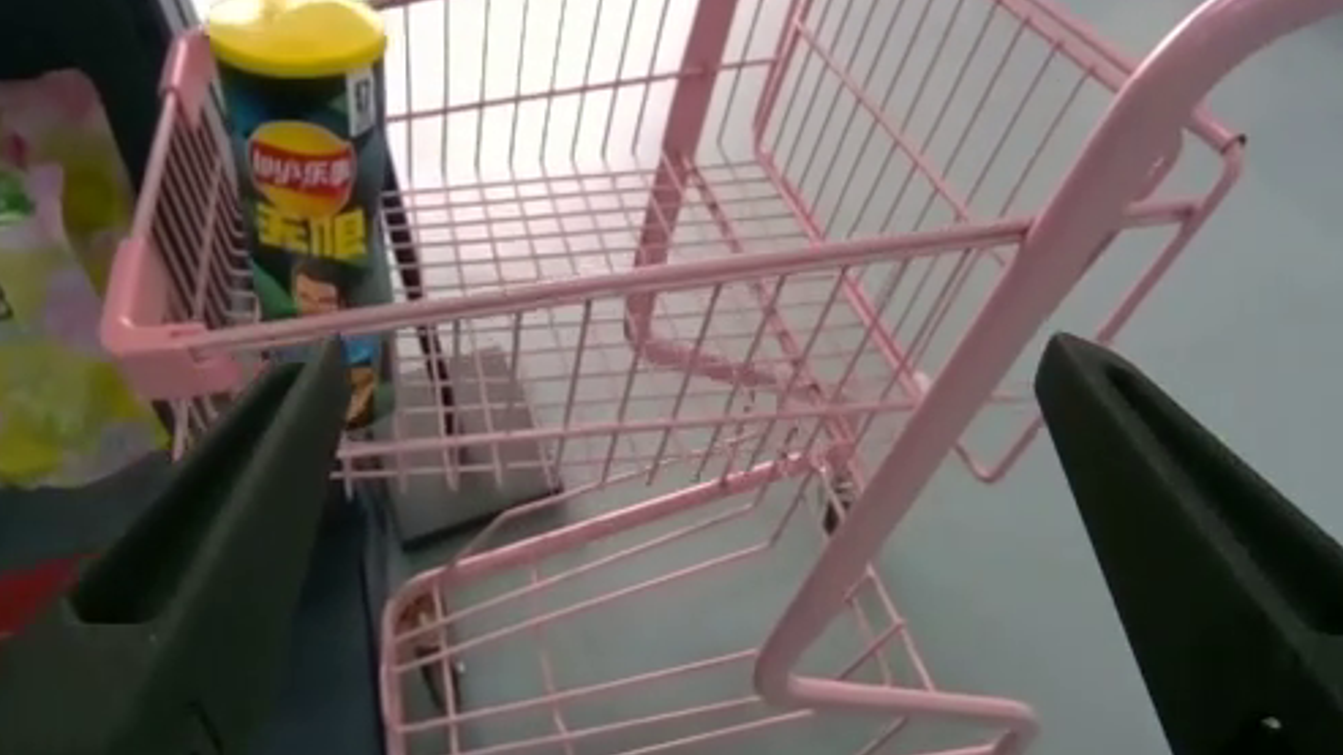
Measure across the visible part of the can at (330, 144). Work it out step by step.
Physical span: about 6.0 cm
Edges: (235, 159), (383, 136)
Apparent span = sqrt((383 - 235)^2 + (159 - 136)^2) = 150 px
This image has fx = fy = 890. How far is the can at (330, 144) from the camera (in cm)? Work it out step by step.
Depth = focal length * physical span / apparent span = 890 * 6.0 / 150 = 35.6 cm
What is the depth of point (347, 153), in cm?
36.1
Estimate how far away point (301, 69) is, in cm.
33.2
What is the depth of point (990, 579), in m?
1.130
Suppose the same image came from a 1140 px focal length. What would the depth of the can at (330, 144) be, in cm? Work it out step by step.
Depth = focal length * physical span / apparent span = 1140 * 6.0 / 150 = 45.6 cm
